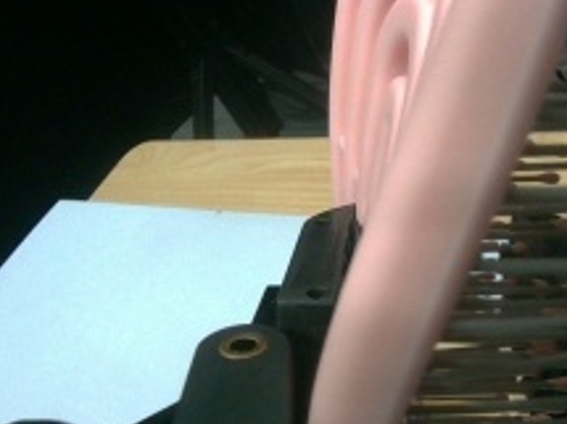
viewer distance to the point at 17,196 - 1.18 meters
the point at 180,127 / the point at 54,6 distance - 0.40 meters
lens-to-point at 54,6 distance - 1.22 meters
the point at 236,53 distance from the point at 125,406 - 1.27 meters
